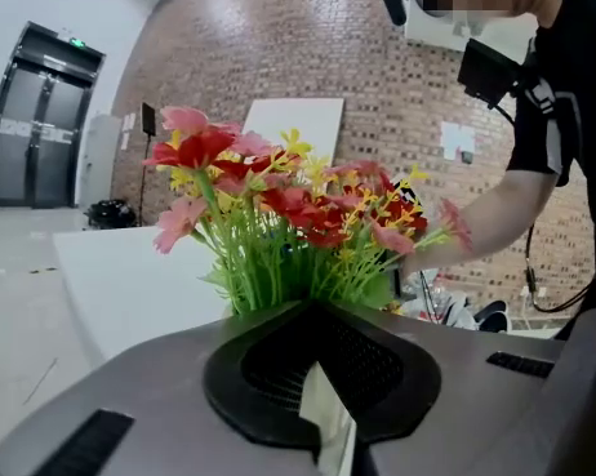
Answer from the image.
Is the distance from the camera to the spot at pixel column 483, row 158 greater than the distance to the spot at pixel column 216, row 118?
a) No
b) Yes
a)
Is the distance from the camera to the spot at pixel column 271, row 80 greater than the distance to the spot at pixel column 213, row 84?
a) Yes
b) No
b)
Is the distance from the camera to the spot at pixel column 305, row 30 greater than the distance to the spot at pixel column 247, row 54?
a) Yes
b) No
b)
